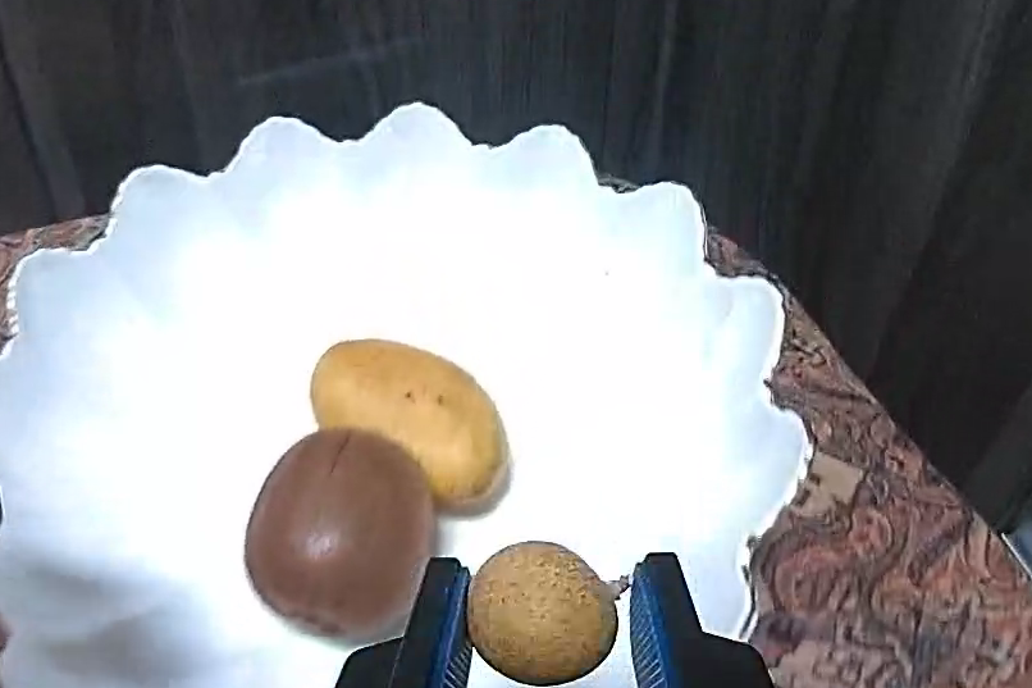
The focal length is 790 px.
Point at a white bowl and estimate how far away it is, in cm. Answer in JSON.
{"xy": [136, 410], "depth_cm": 27.4}
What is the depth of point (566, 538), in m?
0.26
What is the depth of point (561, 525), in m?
0.26
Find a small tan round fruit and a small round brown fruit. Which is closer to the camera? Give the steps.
Small tan round fruit: at (540, 613), depth ≈ 10.7 cm
Small round brown fruit: at (342, 527), depth ≈ 20.6 cm
Depths: 10.7 < 20.6
Answer: small tan round fruit
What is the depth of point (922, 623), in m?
0.24
